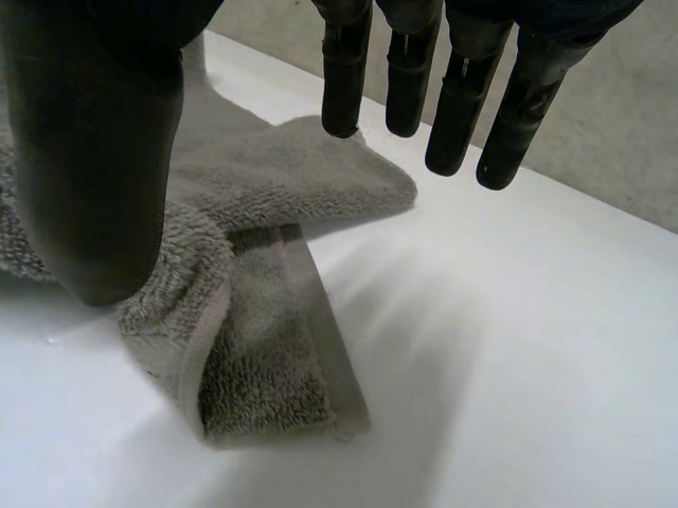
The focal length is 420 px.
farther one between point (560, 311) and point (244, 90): point (244, 90)
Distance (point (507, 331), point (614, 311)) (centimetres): 12.9
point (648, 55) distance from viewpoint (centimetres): 51.0
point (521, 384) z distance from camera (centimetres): 27.3
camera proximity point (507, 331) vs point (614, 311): point (507, 331)
